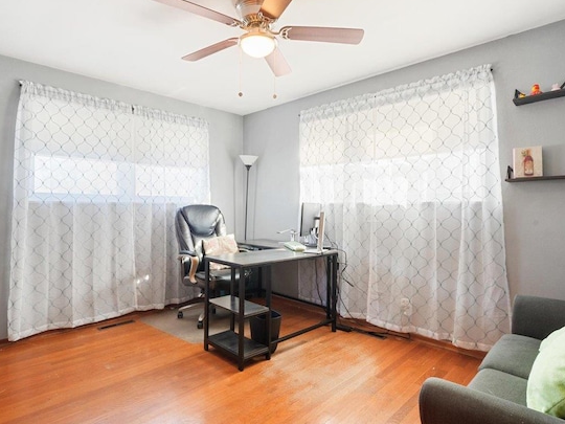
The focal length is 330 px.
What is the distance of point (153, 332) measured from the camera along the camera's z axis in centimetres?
294

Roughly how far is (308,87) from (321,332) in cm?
246

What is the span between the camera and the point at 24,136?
2.68m

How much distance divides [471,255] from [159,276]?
2.96 metres

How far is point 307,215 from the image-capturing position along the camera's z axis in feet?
11.9

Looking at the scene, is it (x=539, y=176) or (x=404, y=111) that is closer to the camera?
(x=539, y=176)

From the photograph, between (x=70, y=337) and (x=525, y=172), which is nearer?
(x=525, y=172)

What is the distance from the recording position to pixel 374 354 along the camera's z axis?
2.58m

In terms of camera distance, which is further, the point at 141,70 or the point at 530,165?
the point at 141,70

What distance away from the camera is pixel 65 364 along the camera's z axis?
229cm

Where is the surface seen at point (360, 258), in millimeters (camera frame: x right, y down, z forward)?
(744, 443, 3193)

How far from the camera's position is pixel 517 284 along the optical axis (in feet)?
8.03

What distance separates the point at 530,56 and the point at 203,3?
2.28 m

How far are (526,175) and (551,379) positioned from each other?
167 centimetres

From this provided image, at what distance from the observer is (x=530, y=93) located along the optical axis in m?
2.37

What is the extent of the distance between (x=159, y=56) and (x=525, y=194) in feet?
9.90

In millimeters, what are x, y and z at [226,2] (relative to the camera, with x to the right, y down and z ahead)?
(-351, -1298, 2016)

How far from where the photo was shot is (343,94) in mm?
3418

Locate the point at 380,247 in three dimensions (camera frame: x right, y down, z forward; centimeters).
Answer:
(89, 33, 306)

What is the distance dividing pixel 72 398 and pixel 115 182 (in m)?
2.00

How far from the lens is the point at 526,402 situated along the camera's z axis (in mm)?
1209
